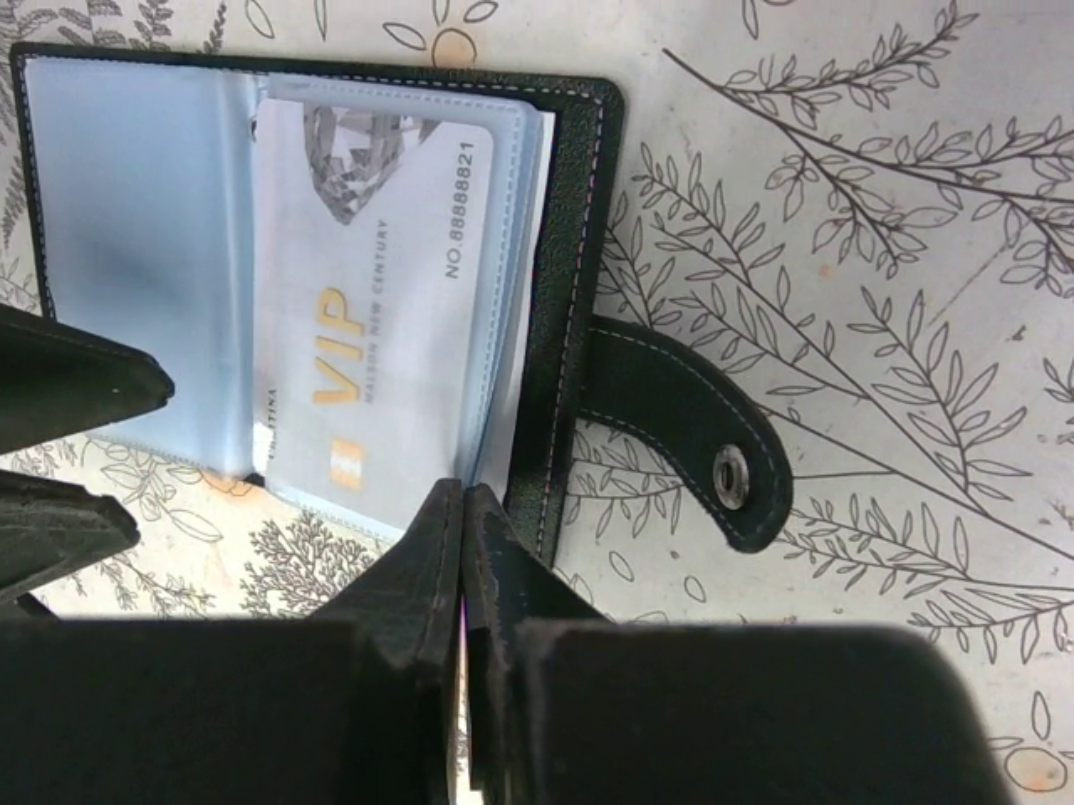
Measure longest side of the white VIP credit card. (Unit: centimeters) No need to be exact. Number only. 9
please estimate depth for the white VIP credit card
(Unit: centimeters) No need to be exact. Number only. 14
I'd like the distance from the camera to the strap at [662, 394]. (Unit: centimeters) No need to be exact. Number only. 14
